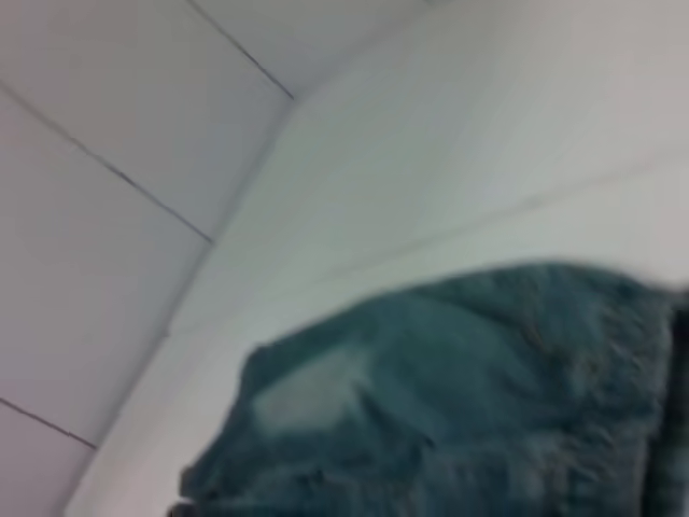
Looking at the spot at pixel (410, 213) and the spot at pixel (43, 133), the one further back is the spot at pixel (43, 133).
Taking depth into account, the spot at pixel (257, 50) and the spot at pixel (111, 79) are 30 cm apart.
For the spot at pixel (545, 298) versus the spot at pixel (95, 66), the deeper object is the spot at pixel (95, 66).
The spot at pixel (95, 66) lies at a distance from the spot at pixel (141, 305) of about 40 cm.
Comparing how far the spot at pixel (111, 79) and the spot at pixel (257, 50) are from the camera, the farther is the spot at pixel (257, 50).
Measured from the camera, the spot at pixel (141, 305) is 107 cm away.
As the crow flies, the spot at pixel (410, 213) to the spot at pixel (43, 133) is 65 cm.
